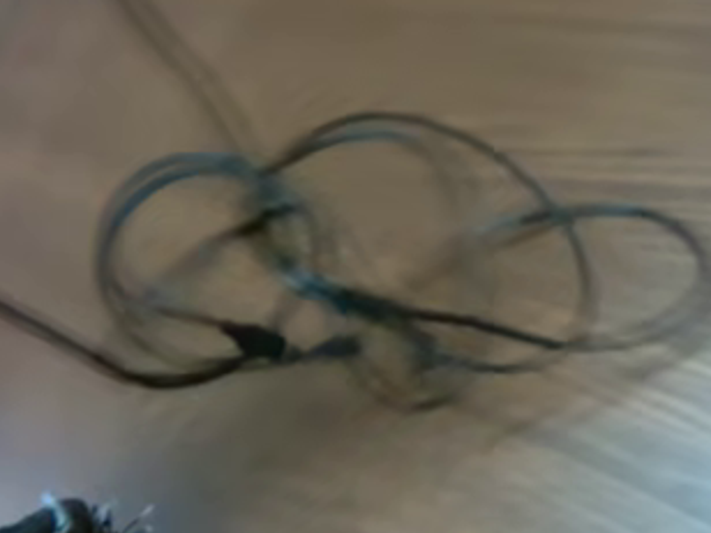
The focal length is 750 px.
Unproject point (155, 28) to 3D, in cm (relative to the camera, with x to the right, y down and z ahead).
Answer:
(-20.2, -24.8, 82.6)

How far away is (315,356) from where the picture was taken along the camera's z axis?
0.566 metres

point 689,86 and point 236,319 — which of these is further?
point 236,319

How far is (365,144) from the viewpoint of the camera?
608mm

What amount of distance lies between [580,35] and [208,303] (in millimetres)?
365

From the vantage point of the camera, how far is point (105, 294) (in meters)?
0.724

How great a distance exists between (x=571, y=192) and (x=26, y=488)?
0.527m

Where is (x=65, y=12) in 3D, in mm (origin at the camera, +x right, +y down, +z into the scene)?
(-329, -295, 937)

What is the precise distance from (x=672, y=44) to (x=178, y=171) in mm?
450

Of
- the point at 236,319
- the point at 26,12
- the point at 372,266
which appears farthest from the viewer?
the point at 26,12

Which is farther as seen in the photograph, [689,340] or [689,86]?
[689,86]

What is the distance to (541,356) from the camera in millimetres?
464

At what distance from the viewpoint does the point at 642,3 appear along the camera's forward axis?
0.505 metres

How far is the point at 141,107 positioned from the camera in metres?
0.791

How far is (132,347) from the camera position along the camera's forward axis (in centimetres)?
67.9

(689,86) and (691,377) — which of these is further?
(689,86)

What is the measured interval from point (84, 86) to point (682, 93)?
2.104ft

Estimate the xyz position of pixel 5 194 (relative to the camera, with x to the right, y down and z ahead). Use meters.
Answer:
(-0.365, -0.076, 0.872)

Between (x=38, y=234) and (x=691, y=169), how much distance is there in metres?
0.639

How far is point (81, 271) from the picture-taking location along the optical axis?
756mm

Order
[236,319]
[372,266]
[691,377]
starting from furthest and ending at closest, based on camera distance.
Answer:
[236,319], [372,266], [691,377]

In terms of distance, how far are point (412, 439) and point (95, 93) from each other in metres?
0.550

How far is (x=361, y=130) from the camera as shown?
616 millimetres
